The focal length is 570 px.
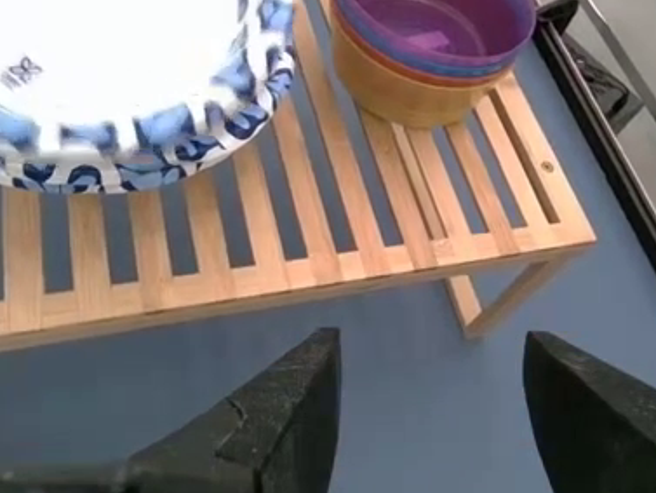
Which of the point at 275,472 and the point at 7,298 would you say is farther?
the point at 7,298

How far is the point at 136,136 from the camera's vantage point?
23.6cm

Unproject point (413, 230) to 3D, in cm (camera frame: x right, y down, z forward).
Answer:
(4.7, -0.8, 30.2)

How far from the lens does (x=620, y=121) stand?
1109mm

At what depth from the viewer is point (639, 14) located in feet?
7.76

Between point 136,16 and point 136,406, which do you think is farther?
point 136,406

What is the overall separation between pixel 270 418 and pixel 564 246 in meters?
0.29

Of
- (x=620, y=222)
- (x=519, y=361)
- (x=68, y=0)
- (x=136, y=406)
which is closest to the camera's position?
(x=68, y=0)

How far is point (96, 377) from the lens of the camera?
1.346 ft

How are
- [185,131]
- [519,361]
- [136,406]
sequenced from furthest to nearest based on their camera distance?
[519,361]
[136,406]
[185,131]

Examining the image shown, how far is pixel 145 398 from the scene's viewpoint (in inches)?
16.11

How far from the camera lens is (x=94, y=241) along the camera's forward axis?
284 millimetres

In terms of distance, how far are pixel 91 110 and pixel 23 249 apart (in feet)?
0.24

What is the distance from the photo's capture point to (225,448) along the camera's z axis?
0.06m

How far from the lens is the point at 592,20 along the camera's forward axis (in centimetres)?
227.1

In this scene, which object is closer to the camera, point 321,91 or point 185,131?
point 185,131

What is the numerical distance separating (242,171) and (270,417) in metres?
0.25

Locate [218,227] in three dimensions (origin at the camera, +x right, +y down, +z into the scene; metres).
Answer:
(-0.055, -0.010, 0.296)

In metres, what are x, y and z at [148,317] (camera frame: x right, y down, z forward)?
(-0.084, 0.034, 0.276)

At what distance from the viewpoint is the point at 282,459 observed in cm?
6.8

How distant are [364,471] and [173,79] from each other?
296 mm

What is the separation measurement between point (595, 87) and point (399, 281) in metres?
0.99

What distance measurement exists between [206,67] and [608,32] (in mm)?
2443
